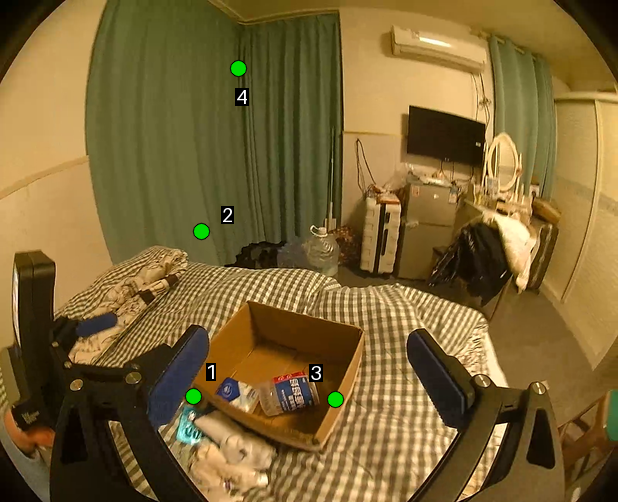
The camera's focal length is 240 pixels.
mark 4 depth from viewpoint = 164.4 cm
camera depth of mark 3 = 25.6 cm
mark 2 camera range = 158.1 cm
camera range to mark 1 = 33.6 cm
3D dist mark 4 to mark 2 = 161.1 cm
